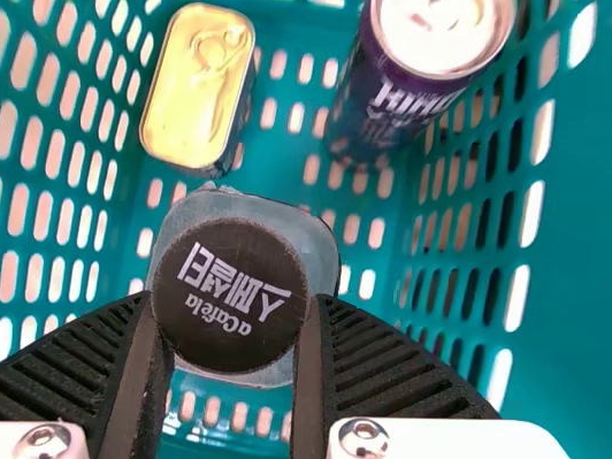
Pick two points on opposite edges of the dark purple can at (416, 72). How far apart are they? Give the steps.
Physical size ≈ 5.0 cm
Edges: (351, 52), (467, 88)
Apparent size = √((467 − 351)² + (88 − 52)²) = 121 px
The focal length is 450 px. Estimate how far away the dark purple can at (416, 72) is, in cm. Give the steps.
Distance from the camera = focal length × physical size / apparent size = 450 × 5.0 / 121 = 18.6 cm
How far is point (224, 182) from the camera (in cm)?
32.7
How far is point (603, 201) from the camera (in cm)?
14.0
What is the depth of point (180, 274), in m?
0.109
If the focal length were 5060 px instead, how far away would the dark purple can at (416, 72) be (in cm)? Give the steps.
Distance from the camera = focal length × physical size / apparent size = 5060 × 5.0 / 121 = 209.1 cm
